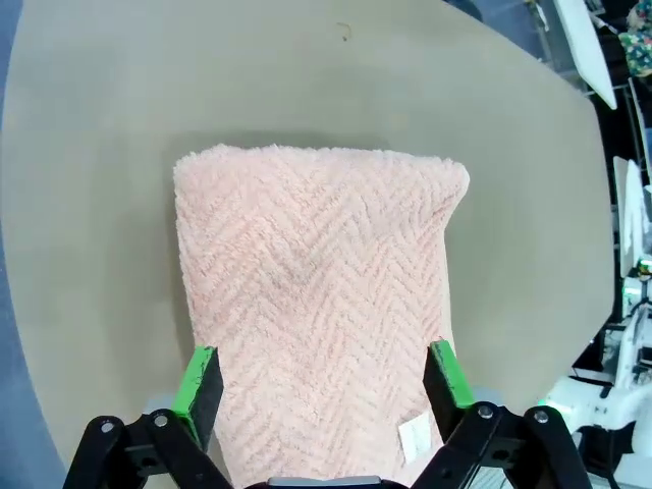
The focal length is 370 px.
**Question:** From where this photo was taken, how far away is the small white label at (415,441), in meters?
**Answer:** It's about 0.237 meters away.

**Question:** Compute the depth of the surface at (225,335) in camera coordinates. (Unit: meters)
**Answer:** It's roughly 0.176 meters from the lens.

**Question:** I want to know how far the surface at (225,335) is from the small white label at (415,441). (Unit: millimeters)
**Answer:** roughly 161 millimeters

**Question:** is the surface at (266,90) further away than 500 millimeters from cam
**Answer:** No.

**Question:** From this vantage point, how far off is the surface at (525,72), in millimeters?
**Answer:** 497 millimeters, roughly.

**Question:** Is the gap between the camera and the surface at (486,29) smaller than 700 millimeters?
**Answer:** Yes.

